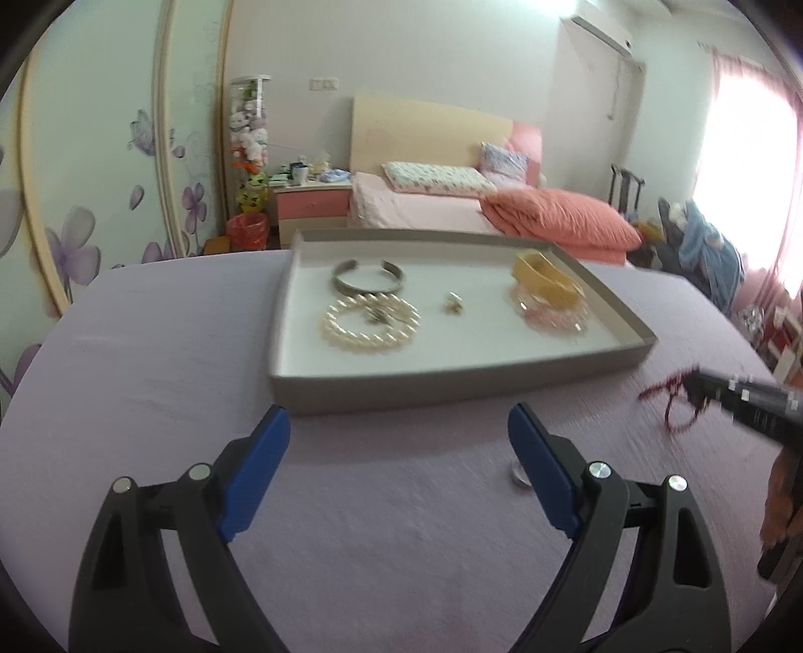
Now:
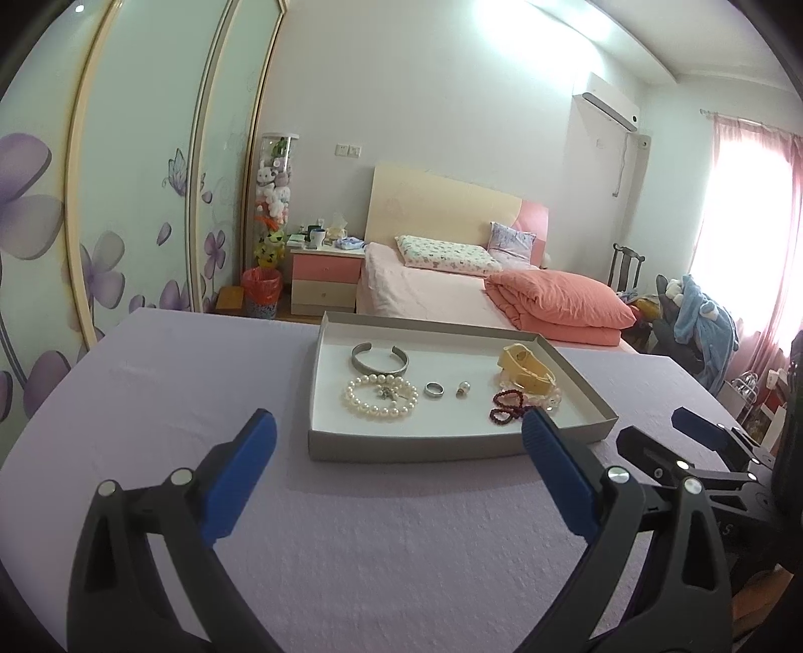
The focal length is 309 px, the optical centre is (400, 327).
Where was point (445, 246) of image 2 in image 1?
[435, 169]
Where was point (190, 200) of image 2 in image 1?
[161, 158]
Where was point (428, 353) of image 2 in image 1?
[426, 267]
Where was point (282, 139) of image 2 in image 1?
[252, 82]
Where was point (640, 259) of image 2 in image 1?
[640, 182]
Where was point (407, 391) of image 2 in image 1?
[404, 313]
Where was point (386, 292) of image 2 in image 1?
[377, 219]
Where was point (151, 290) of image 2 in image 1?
[130, 257]
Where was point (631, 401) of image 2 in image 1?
[660, 321]
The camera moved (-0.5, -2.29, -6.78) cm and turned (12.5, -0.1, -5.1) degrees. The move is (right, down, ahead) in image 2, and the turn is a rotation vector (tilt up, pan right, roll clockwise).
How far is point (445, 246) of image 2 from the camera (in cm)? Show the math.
Same point in image 1: (435, 169)
Lens distortion: too large to triangulate
Estimated depth ≈ 203.2 cm
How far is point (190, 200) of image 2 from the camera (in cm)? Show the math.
Same point in image 1: (161, 158)
Lens distortion: too large to triangulate
Estimated depth ≈ 105.8 cm
